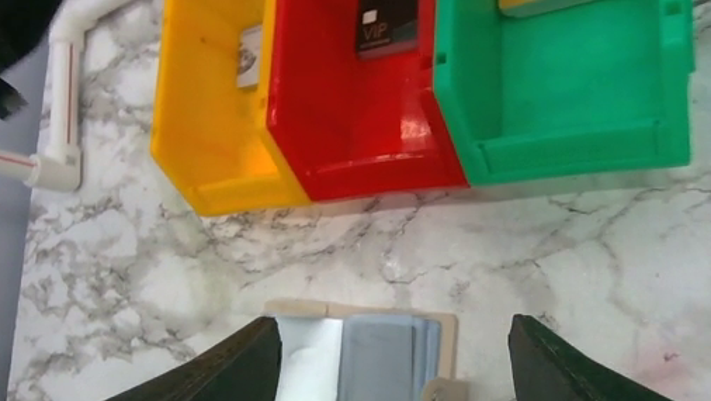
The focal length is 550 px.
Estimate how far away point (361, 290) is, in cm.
39.7
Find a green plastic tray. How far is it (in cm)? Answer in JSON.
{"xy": [575, 90], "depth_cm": 33.4}
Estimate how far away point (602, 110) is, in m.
0.324
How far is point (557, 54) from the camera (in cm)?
34.2
